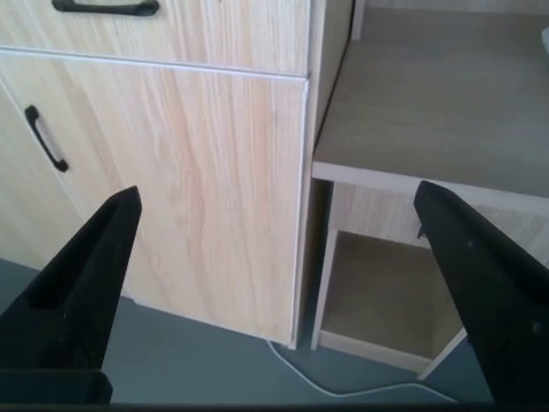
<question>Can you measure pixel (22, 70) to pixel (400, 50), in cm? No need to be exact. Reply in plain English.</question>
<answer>In the real scene, pixel (22, 70) and pixel (400, 50) are separated by 55 cm, point to point.</answer>
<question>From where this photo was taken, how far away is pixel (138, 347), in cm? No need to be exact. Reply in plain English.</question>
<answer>The z-distance from the camera to pixel (138, 347) is 93 cm.</answer>
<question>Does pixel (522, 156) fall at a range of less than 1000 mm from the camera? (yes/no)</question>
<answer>yes</answer>
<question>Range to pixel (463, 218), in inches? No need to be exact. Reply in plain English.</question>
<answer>From the viewpoint of this photo, pixel (463, 218) is 4 in away.</answer>
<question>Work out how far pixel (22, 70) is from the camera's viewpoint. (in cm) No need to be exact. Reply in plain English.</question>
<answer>From the lens, pixel (22, 70) is about 45 cm away.</answer>
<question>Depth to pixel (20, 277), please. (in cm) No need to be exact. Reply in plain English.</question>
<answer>Pixel (20, 277) sits 101 cm from the camera.</answer>
